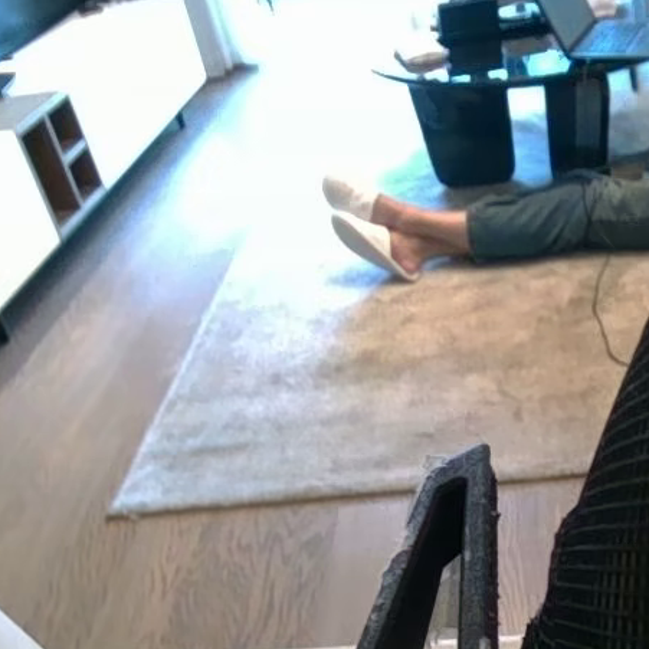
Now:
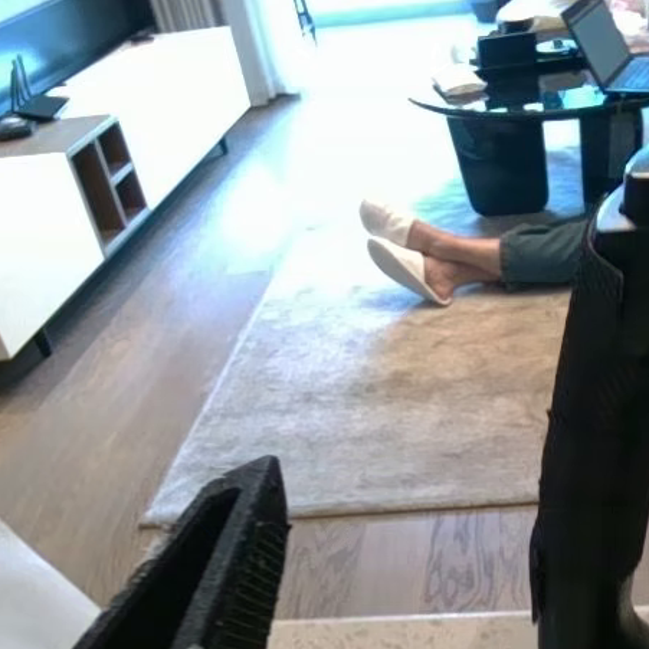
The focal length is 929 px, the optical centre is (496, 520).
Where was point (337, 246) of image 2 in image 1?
[300, 223]
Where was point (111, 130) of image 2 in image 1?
[61, 106]
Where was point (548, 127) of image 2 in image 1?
[513, 95]
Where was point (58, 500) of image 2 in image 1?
[21, 492]
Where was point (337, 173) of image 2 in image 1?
[299, 147]
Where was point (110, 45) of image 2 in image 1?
[57, 16]
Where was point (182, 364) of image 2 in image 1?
[144, 349]
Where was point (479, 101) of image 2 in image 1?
[442, 69]
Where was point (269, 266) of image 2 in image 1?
[231, 246]
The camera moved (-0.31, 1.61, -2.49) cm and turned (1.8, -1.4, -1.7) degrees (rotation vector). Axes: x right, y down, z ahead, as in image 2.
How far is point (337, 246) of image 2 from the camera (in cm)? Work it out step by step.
In image 1: (300, 223)
Lens distortion: small
Without the rotation = (300, 223) rotated by (-1.8, 1.4, 1.7) degrees = (334, 251)
Parallax in y = 251 − 246 = 5 px, too small to triangulate
Depth ≈ 278.2 cm
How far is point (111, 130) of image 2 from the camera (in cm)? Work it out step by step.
In image 1: (61, 106)
Lens distortion: small
Without the rotation = (61, 106) rotated by (-1.8, 1.4, 1.7) degrees = (106, 133)
Parallax in x = 106 − 111 = -5 px, too small to triangulate
Depth ≈ 249.1 cm
